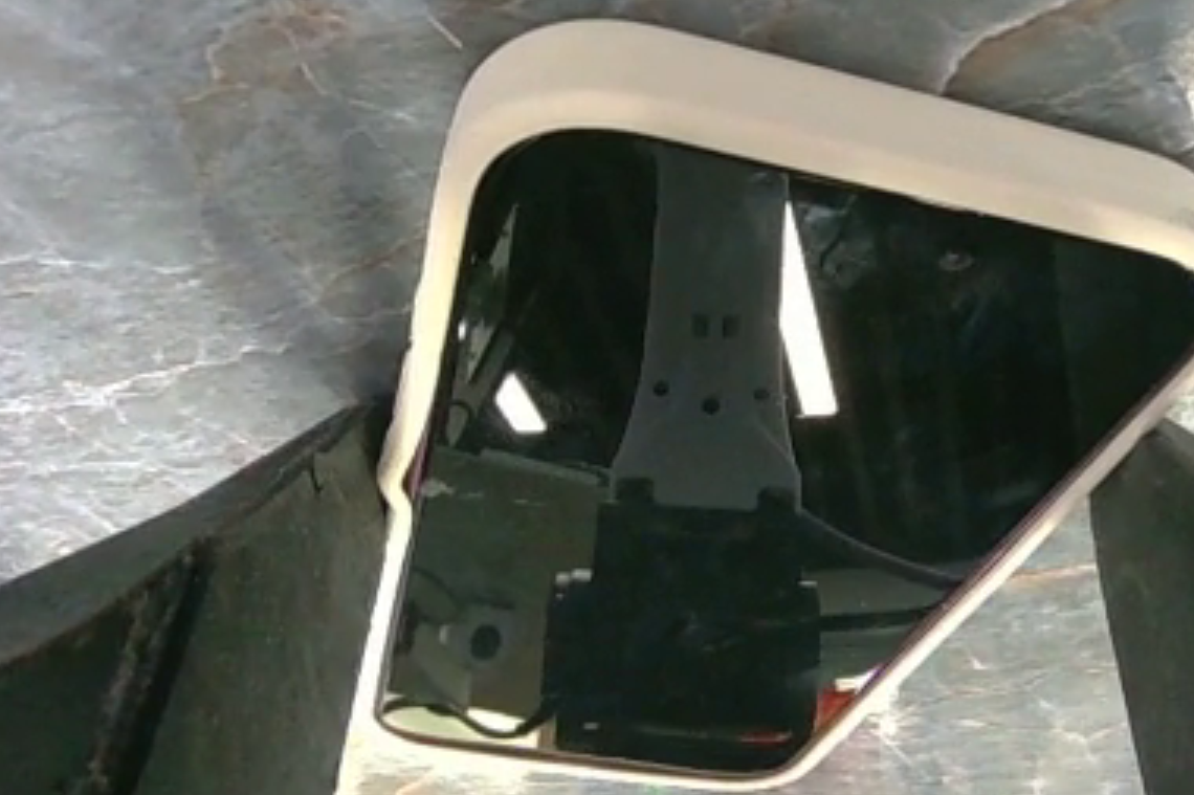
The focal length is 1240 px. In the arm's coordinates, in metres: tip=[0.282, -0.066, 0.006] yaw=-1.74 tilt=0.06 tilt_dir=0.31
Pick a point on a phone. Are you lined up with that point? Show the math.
Phone: pixel (790, 425)
Going straight down, the gripper lands at: (746, 424)
Gap right in the image ≈ 0.005 m
Gap up in the image ≈ 0.016 m
Image right, in the arm's axes = (cos(yaw), sin(yaw)) = (cos(-1.74), sin(-1.74)) = (-0.168, -0.986)
Image up, in the arm's axes = (-sin(yaw), cos(yaw)) = (0.986, -0.168)
Move = gap right × image right + gap up × image up = 0.005 × (-0.168, -0.986) + 0.016 × (0.986, -0.168) = (0.015, -0.008) m
New position = tip + move = (0.282, -0.066) + (0.015, -0.008) = (0.297, -0.074) m
Length of the move = √(0.015² + (-0.008)²) = 0.017 m
Lined up (within 0.02 m)? 0.017 < 0.02, so yes
